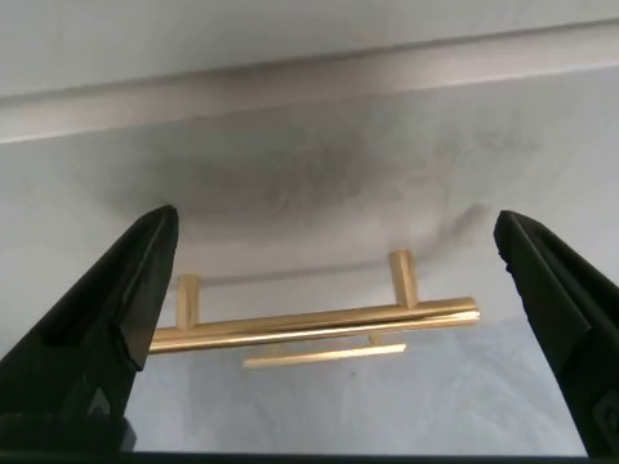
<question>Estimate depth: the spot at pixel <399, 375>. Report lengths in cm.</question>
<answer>approx. 58.5 cm</answer>
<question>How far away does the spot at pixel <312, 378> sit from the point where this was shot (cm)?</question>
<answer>approx. 59.5 cm</answer>
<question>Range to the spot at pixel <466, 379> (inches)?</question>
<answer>approx. 22.6 in</answer>
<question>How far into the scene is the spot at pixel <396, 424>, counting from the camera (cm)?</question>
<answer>approx. 56.7 cm</answer>
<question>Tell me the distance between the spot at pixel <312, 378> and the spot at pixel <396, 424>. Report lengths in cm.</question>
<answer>approx. 12.8 cm</answer>
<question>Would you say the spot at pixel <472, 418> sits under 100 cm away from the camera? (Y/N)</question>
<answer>Y</answer>
